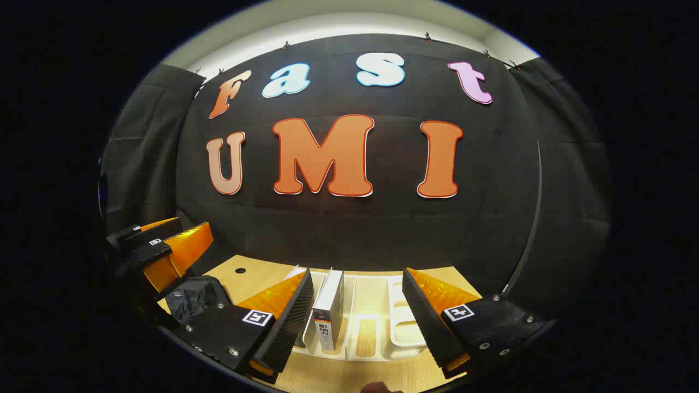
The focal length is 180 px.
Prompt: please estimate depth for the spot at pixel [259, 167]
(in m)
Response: Somewhere near 0.60 m.

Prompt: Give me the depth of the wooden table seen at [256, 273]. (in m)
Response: Roughly 0.64 m.

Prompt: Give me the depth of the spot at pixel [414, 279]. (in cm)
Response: I'd estimate 12 cm.

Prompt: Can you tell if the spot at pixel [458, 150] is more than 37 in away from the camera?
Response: no

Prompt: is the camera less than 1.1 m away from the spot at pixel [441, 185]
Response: yes

